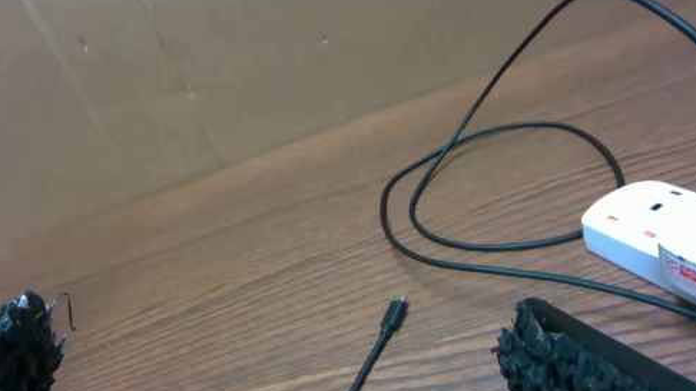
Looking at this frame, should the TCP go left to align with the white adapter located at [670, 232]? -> Nope
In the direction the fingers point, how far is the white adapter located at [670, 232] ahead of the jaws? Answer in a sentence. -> Depth-wise, along the approach, the white adapter located at [670, 232] lies in front of the fingers by 13.7 cm.
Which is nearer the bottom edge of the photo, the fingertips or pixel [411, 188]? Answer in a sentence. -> The fingertips are closer to the bottom edge than pixel [411, 188].
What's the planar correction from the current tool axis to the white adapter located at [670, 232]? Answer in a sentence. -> It's 20.6 cm to the right and 7.3 cm down in the gripper's frame.
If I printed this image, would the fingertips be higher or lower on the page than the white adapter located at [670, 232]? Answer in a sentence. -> The fingertips are lower in the image.
